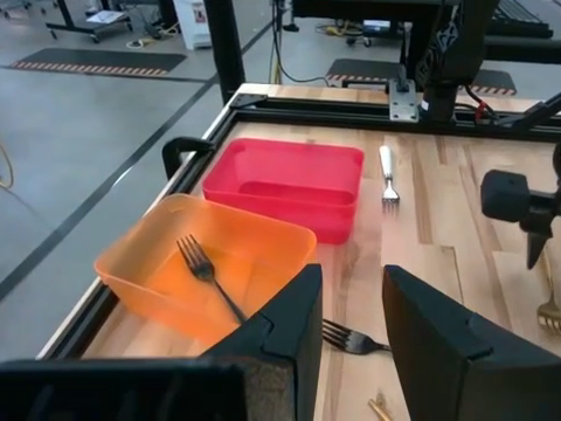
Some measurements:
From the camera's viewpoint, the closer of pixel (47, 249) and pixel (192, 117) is pixel (47, 249).
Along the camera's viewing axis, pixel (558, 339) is 13.1 in out.
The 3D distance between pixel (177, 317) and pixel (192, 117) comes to 96.3 in.
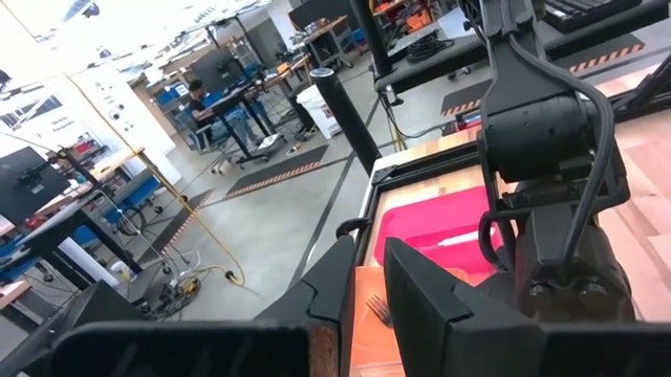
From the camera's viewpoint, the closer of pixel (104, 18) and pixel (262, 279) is pixel (262, 279).
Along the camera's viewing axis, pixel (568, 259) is 7.6 in out.
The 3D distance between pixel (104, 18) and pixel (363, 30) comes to 187.1 in.
